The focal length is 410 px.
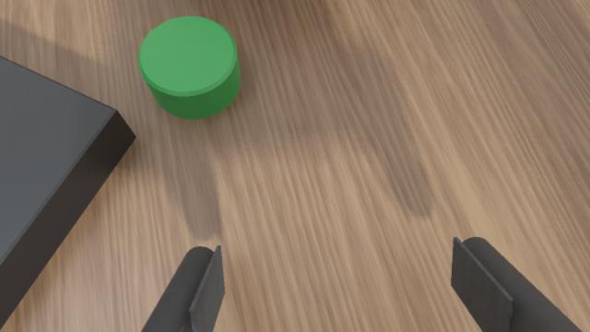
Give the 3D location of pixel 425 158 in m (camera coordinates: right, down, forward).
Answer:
(0.055, -0.003, 0.171)

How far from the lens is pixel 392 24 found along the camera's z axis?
19.8 centimetres

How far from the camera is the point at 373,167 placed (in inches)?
6.64

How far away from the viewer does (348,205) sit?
0.532 feet

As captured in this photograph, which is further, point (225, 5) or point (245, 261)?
point (225, 5)

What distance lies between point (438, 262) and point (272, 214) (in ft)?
0.215

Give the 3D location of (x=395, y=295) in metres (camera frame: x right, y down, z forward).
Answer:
(0.037, 0.047, 0.150)

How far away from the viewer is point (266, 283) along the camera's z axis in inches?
5.89

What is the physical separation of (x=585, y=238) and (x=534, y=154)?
3.8 cm

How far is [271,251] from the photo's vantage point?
0.154 meters

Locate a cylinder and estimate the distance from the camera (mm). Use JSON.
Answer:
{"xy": [191, 66], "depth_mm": 160}

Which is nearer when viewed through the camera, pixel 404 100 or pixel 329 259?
pixel 329 259

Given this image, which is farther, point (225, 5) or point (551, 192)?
point (225, 5)

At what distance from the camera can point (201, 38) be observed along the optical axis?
0.165m

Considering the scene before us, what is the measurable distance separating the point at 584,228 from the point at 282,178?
0.399 feet

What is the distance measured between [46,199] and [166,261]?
4.5 centimetres

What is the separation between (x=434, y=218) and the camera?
161 millimetres

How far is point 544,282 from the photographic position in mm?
153
